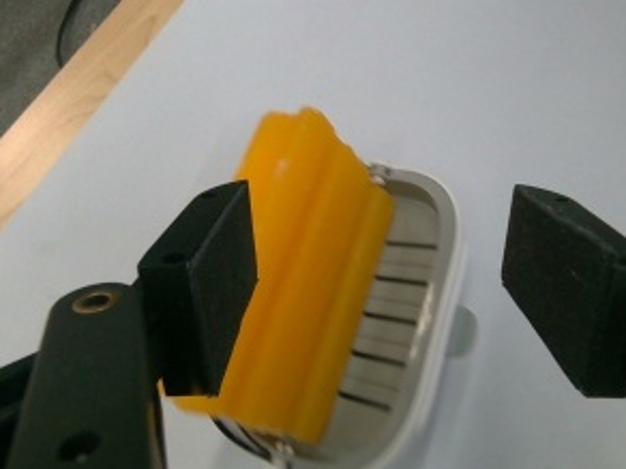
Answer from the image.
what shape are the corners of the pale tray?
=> The tray's corners are rounded.
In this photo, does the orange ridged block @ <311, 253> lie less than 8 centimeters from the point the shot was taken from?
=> No.
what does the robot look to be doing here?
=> It looks like the open gripper is lined up to grasp the orange object or has just let go of it.
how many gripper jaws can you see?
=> Two black jaws are visible, one on each side.
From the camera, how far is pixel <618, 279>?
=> Around 7.1 centimeters.
